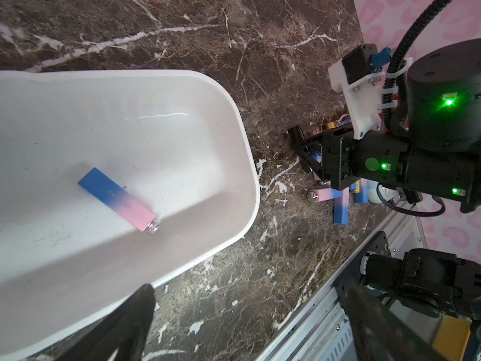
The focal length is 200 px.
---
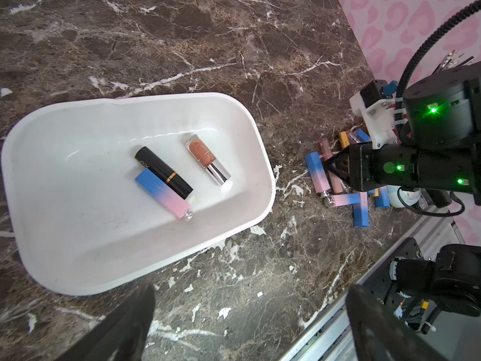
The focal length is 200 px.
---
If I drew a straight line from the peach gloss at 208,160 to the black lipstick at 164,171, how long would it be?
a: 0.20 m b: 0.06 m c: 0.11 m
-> b
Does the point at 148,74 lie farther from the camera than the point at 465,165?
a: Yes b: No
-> a
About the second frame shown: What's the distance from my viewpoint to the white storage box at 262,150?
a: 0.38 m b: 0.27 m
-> b
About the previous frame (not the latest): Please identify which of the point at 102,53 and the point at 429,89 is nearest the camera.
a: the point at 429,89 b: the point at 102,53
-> a
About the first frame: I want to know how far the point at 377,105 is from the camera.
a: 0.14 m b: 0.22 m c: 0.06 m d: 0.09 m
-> b
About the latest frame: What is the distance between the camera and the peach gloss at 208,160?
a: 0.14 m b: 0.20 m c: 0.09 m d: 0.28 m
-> d
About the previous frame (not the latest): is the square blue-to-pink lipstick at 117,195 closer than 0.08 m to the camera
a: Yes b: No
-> b
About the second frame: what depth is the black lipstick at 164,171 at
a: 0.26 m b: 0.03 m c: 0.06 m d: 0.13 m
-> a
